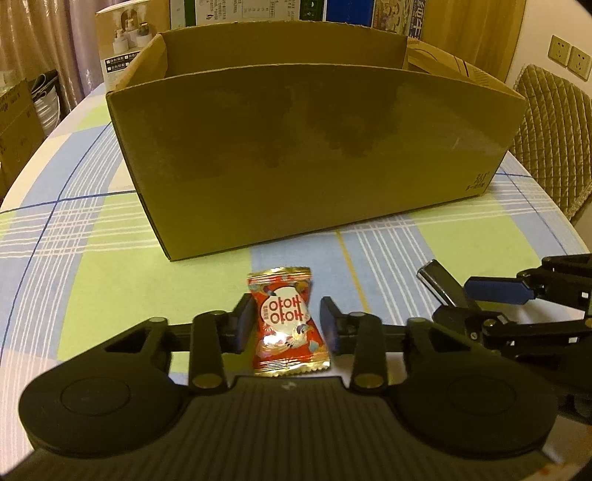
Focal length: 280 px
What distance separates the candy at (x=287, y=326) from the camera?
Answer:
14.1 centimetres from the camera.
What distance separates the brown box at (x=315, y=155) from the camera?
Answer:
15.4 centimetres from the camera.
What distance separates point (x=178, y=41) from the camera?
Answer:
22.9 centimetres from the camera.
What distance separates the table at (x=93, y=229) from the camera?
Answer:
20.4 centimetres from the camera.
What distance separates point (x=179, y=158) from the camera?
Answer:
12.8 centimetres from the camera.
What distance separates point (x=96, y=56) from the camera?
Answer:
93.3 centimetres from the camera.
